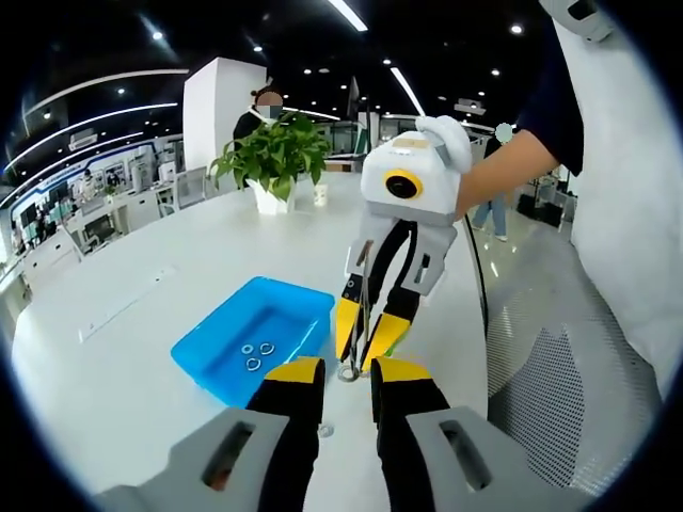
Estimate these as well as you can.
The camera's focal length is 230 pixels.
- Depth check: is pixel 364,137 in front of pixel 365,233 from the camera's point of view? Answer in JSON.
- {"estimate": false}
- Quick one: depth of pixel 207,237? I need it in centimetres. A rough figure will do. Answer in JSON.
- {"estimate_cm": 55}
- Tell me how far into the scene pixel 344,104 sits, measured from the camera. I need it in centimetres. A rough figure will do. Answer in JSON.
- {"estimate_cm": 440}
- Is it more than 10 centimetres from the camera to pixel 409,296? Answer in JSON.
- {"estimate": true}
